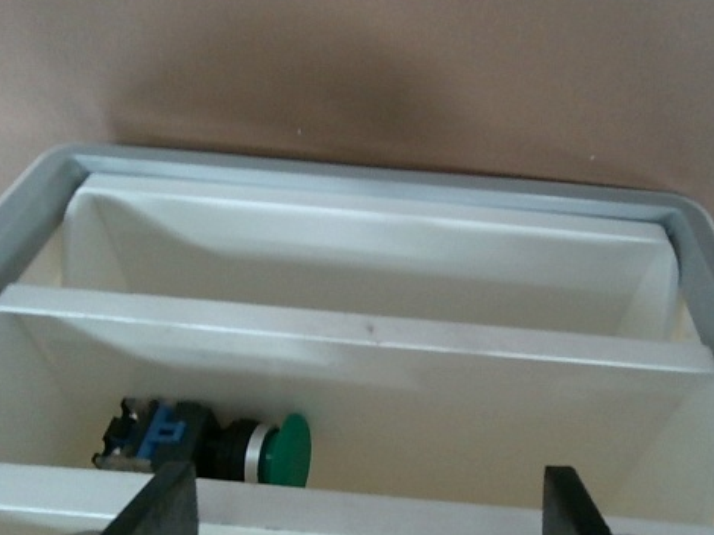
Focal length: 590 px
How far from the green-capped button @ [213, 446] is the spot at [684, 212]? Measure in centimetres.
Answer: They're about 21.6 centimetres apart.
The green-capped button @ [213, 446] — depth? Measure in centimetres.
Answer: Approximately 23.6 centimetres.
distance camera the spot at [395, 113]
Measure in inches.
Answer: 9.6 inches, roughly.
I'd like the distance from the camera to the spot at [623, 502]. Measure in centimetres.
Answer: Roughly 23.2 centimetres.
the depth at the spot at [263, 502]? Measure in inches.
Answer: 6.4 inches.
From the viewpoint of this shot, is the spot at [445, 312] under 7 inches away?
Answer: No
